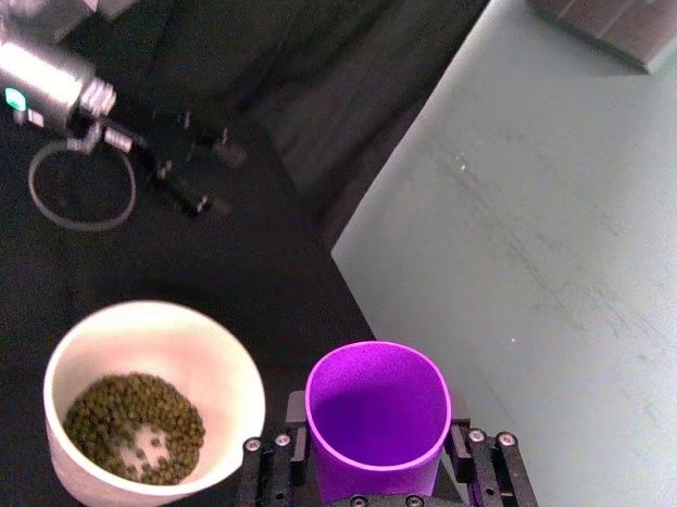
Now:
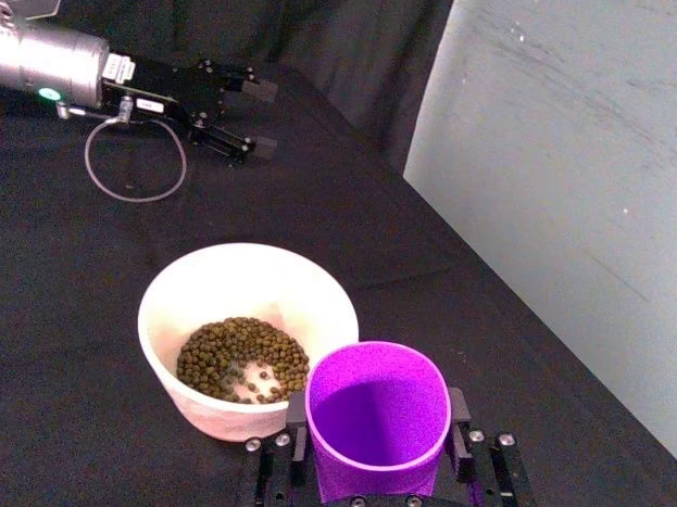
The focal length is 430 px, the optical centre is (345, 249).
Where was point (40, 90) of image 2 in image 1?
[7, 90]
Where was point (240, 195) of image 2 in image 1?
[177, 241]
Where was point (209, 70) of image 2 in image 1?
[186, 123]
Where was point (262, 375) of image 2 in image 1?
[153, 441]
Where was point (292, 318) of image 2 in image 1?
[199, 385]
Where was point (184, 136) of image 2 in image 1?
[136, 164]
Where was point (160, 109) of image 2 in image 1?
[127, 145]
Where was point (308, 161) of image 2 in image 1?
[251, 221]
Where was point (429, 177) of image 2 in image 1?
[357, 260]
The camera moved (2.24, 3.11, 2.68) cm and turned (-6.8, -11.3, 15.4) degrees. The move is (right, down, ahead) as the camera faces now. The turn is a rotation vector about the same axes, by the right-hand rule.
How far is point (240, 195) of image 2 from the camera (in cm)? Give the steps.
Match in image 1: (177, 241)
Lens distortion: small
Corrected for the turn = (177, 241) rotated by (6.8, 11.3, -15.4) degrees = (265, 224)
Disparity in y = 224 - 195 = 29 px
Pixels from centre = 224 - 249 = -25 px
Depth = (focal length × move down - pixels from centre × move ahead) / disparity = (430 × 3.11 - (-25) × 2.68) / 29 = (1337.3 - (-67)) / 29 = 1404.3 / 29 = 48.4 cm
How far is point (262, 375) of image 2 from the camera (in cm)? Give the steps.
Match in image 1: (153, 441)
Lens distortion: small
Corrected for the turn = (153, 441) rotated by (6.8, 11.3, -15.4) degrees = (298, 403)
Disparity in x = 298 - 262 = 36 px
Pixels from centre = 298 - 345 = -47 px
Depth = (focal length × move right - pixels from centre × move ahead) / disparity = (430 × 2.24 - (-47) × 2.68) / 36 = (963.2 - (-125.96)) / 36 = 1089.16 / 36 = 30.3 cm
